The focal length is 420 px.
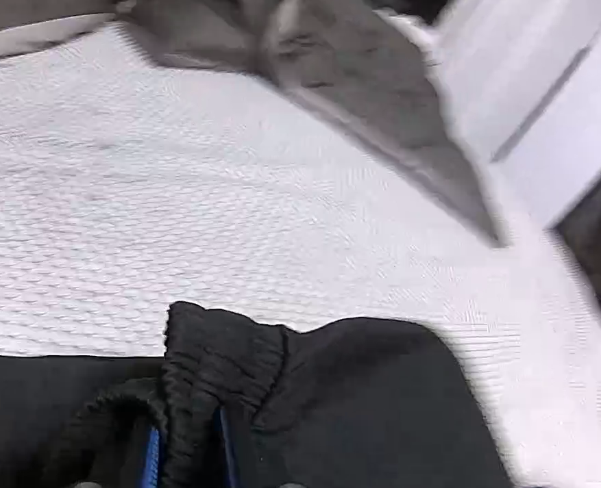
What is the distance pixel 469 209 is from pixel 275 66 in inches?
15.39

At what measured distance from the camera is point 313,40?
2.051 ft

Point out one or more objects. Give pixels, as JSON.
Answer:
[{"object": "pants", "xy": [222, 352]}]

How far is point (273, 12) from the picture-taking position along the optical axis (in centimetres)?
58.2

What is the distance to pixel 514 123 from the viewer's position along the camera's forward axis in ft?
7.99

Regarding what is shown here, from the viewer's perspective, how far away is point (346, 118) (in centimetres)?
65.7

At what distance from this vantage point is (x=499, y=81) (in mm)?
2380

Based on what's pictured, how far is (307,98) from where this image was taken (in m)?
0.62

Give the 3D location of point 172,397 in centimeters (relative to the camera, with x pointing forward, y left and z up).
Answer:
(11.9, 3.8, -4.7)

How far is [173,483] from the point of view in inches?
4.01

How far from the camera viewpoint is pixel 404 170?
0.68 metres

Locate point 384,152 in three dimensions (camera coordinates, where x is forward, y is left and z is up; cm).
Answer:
(66.7, -13.8, 14.8)
